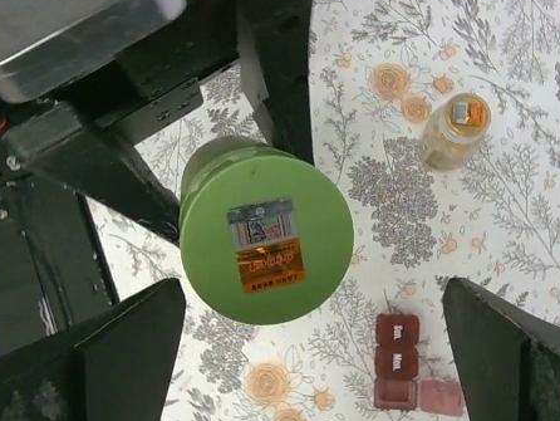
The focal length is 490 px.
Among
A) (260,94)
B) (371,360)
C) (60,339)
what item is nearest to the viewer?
(60,339)

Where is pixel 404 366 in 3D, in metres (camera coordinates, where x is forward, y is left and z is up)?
(0.433, -0.113, -0.141)

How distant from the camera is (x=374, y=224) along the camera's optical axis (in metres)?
0.482

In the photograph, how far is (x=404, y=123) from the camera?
0.497m

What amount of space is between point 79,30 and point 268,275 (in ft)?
0.249

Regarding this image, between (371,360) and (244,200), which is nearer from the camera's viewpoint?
(244,200)

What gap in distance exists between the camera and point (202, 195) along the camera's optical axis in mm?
133

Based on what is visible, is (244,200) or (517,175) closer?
(244,200)

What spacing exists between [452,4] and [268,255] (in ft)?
1.573

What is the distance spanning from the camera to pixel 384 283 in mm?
471

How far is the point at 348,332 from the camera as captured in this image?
46.7cm

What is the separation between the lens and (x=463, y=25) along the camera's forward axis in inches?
20.05

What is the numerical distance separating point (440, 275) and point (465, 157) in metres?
0.116

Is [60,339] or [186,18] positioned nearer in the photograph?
[60,339]

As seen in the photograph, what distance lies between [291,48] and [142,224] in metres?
0.087

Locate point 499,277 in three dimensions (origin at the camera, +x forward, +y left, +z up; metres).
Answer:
(0.460, -0.213, -0.065)

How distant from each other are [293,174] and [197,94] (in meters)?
0.103

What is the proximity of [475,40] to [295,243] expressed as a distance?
1.498ft

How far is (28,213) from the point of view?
518 mm

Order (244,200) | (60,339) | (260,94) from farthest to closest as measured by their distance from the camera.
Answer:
(260,94)
(244,200)
(60,339)

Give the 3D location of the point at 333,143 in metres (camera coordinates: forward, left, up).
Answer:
(0.501, -0.055, 0.067)

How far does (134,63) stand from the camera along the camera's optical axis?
0.510 ft

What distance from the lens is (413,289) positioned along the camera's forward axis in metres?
0.467
